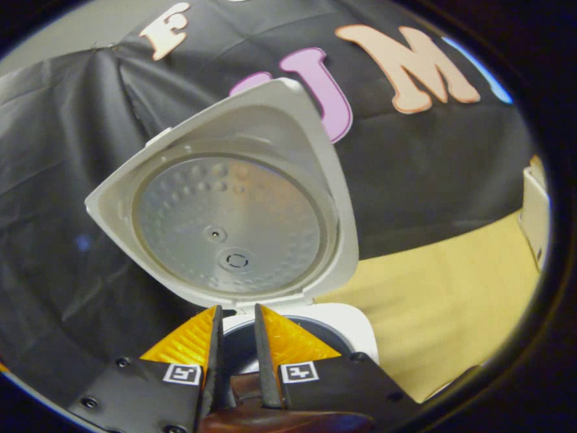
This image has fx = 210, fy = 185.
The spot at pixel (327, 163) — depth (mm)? about 134 millimetres
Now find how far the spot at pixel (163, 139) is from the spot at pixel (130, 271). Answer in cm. about 69.6 centimetres
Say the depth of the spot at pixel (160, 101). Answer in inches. about 18.1 inches
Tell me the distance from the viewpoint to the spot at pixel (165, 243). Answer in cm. about 18.6 centimetres
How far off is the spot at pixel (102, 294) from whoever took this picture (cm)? about 43.1 centimetres
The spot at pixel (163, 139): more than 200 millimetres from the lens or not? nope
